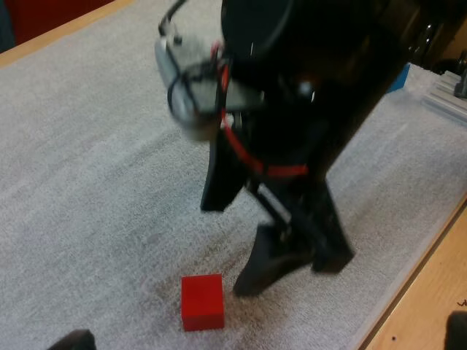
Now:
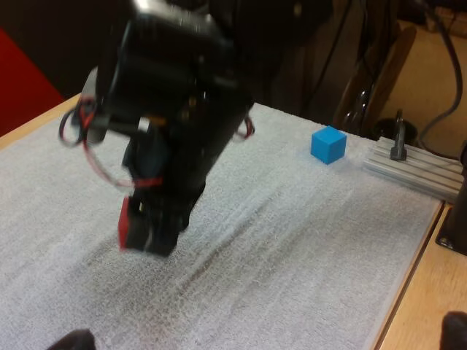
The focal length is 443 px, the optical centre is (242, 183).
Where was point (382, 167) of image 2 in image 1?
[443, 103]
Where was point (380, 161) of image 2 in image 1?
[442, 97]
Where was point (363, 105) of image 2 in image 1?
[427, 40]
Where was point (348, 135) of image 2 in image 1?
[411, 66]
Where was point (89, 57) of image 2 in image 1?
out of view
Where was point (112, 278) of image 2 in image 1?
[151, 181]
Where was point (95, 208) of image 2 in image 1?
[139, 112]
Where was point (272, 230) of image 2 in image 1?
hidden
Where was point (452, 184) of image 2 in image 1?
out of view
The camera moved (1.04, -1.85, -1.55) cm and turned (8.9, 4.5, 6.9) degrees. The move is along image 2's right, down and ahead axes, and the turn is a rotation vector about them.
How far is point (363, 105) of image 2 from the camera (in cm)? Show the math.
Match in image 1: (427, 40)
Lens distortion: small
Corrected for the turn = (427, 40) rotated by (-8.9, -4.5, -6.9) degrees = (368, 98)
Shift in y = 98 − 105 = -7 px, too small to triangulate
Estimated depth ≈ 162.0 cm
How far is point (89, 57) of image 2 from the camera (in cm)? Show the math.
Match in image 1: out of view, so can't triangulate
Estimated depth ≈ 123.4 cm
